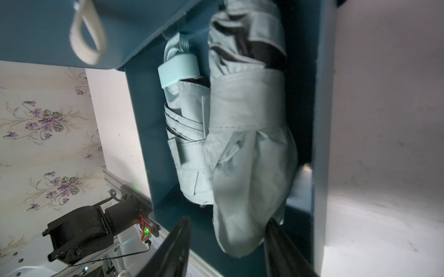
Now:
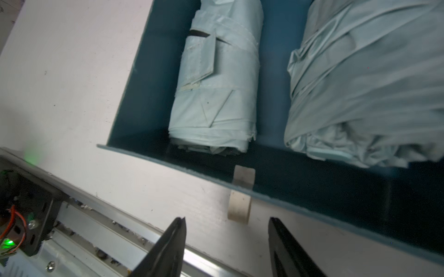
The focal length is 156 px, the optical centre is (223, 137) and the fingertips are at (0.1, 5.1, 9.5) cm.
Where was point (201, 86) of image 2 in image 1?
[182, 169]
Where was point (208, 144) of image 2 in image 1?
[198, 203]
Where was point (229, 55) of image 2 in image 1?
[188, 147]
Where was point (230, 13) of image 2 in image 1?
[181, 111]
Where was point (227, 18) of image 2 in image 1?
[179, 116]
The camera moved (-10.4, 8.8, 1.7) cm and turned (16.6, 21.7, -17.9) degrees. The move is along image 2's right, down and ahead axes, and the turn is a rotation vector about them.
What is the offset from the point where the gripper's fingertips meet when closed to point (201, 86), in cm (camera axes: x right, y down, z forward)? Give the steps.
Same point in image 1: (182, 169)
Lens distortion: small
Without the rotation = (182, 169) rotated by (-16.6, -21.7, 17.9) degrees = (78, 203)
Parallax in x = 78 - 201 = -123 px
Pixels from centre = 78 - 223 = -145 px
Depth = (focal length * move right - pixels from centre * move ahead) / parallax = (156 * (-10.4) - (-145) * 1.7) / (-123) = (-1622.4 - (-246.5)) / (-123) = -1375.9 / (-123) = 11.2 cm
Right of the camera ~ -1.5 cm
Down from the camera ~ -3.4 cm
From the fingertips = (right, down, depth) - fingertips = (-1.5, -3.4, 11.2) - (0.1, 5.1, 9.5) = (-1.6, -8.5, 1.7) cm
Between the fingers? no
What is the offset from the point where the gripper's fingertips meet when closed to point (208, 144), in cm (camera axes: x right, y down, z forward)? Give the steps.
Same point in image 1: (198, 203)
Lens distortion: small
Without the rotation = (198, 203) rotated by (-16.6, -21.7, 17.9) degrees = (79, 259)
Parallax in x = 79 - 208 = -129 px
Pixels from centre = 79 - 223 = -144 px
Depth = (focal length * move right - pixels from centre * move ahead) / parallax = (156 * (-10.4) - (-144) * 1.7) / (-129) = (-1622.4 - (-244.8)) / (-129) = -1377.6 / (-129) = 10.7 cm
Right of the camera = (x - centre x) * depth / focal length = (208 - 223) * 10.7 / 156 = -1.0 cm
Down from the camera = (y - centre y) * depth / focal length = (144 - 137) * 10.7 / 156 = 0.5 cm
From the fingertips = (right, down, depth) - fingertips = (-1.0, 0.5, 10.7) - (0.1, 5.1, 9.5) = (-1.1, -4.6, 1.2) cm
Between the fingers? no
